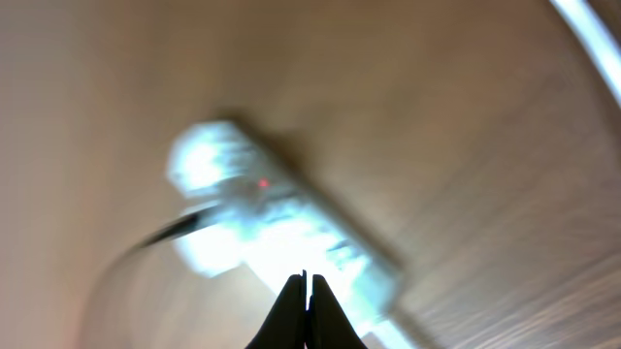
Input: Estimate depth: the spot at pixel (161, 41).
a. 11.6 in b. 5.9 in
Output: a
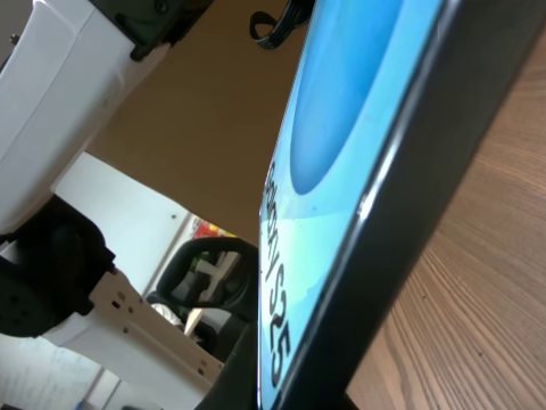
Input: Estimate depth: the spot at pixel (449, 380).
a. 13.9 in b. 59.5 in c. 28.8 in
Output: a
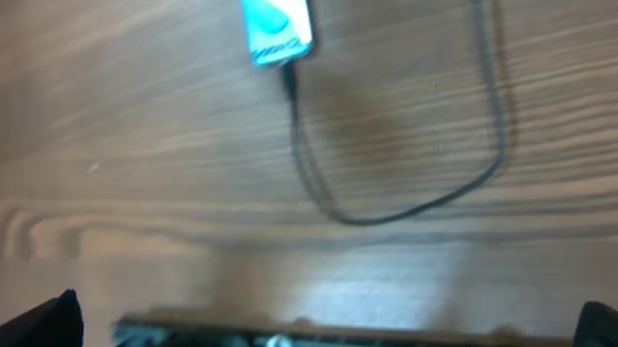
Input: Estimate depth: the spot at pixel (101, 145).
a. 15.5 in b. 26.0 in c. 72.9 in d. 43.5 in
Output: b
